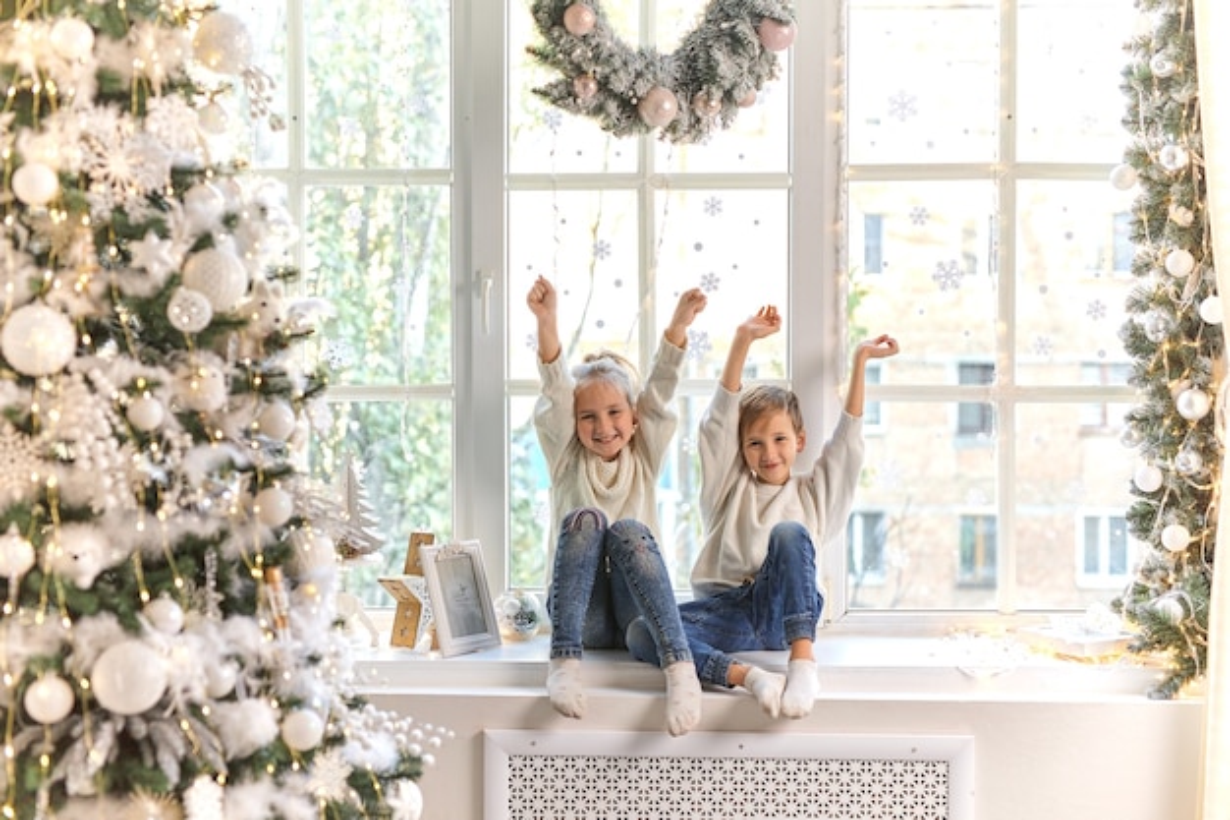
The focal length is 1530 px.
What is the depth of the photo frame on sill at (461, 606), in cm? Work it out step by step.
Endpoints: (450, 542), (472, 653)
Physical size ≈ 21.6 cm
Size in the image = √((472 - 450)² + (653 - 542)²) = 113 px
Depth = focal length × physical size / size in the image = 1530 × 21.6 / 113 = 292.5 cm
